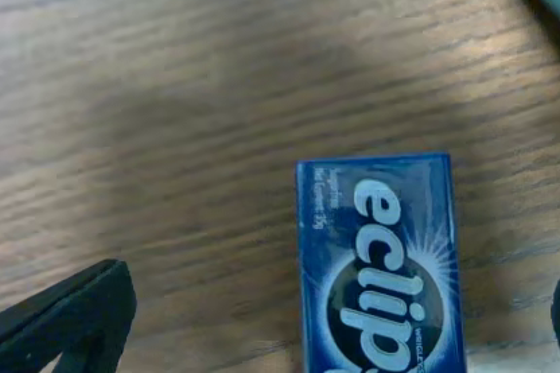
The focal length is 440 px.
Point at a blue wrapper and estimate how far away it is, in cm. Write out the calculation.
Position in the image: (377, 226)
Opposite edges: (301, 270), (457, 262)
Size in the image = √((457 - 301)² + (270 - 262)²) = 156 px
True size ≈ 3.6 cm
Depth = focal length · true size / size in the image = 440 · 3.6 / 156 = 10.2 cm
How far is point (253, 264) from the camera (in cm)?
12.5
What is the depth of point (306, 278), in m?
0.103
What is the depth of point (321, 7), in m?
0.139
